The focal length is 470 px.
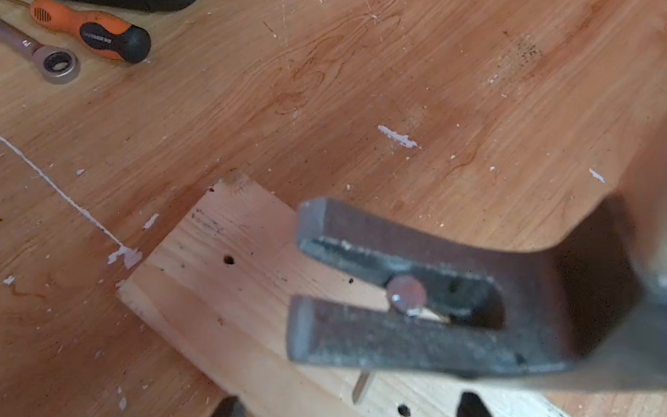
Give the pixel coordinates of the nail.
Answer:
(407, 291)

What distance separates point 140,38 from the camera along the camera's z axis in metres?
0.30

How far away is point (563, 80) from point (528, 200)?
110 mm

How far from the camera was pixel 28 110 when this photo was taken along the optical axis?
0.29m

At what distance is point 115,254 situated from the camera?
0.27m

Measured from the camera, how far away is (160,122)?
30.0 centimetres

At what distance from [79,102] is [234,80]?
9.7 centimetres

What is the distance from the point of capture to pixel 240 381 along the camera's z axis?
0.685ft

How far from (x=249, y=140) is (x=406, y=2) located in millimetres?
173

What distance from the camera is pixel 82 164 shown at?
28.4 cm

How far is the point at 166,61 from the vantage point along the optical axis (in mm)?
319

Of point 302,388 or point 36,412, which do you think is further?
point 36,412

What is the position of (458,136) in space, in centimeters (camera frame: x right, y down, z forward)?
(8.6, -4.7, 31.9)

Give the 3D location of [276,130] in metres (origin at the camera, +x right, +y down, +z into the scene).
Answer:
(-0.036, -0.049, 0.307)

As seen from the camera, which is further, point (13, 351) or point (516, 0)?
point (516, 0)

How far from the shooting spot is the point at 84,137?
0.955 feet

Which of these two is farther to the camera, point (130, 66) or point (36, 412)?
point (130, 66)

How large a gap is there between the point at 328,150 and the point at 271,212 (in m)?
0.08
